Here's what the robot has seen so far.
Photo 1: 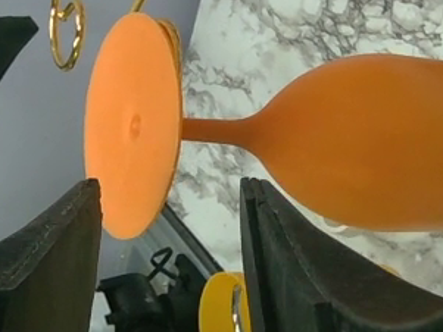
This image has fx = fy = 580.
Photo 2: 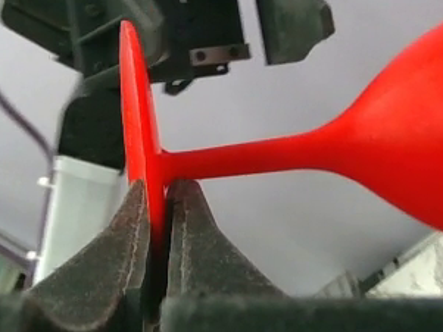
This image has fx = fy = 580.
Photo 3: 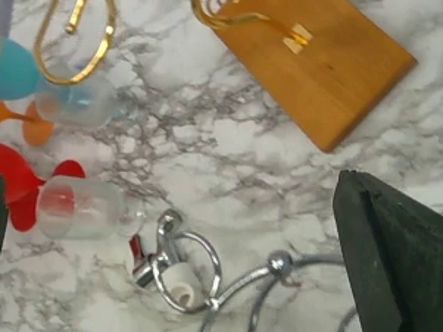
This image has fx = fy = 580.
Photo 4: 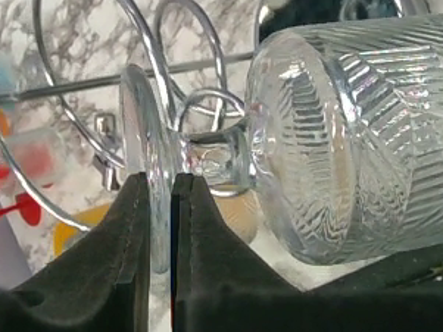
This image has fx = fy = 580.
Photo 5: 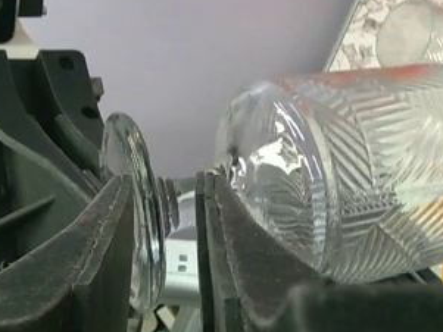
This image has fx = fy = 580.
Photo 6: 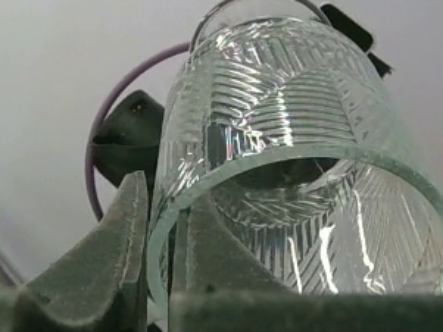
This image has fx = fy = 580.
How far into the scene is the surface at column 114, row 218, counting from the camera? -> ~11.1 centimeters
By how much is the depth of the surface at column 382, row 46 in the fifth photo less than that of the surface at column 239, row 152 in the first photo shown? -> 22.2 centimeters
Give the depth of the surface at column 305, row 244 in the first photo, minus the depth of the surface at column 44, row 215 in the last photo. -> -76.9 centimeters
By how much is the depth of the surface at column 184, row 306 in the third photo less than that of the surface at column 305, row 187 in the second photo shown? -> 27.7 centimeters
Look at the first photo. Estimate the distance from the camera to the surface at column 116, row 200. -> ~19.8 centimeters
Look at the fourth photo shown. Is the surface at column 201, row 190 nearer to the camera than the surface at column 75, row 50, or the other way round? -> the surface at column 201, row 190
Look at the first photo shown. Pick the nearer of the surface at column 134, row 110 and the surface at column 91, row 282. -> the surface at column 91, row 282
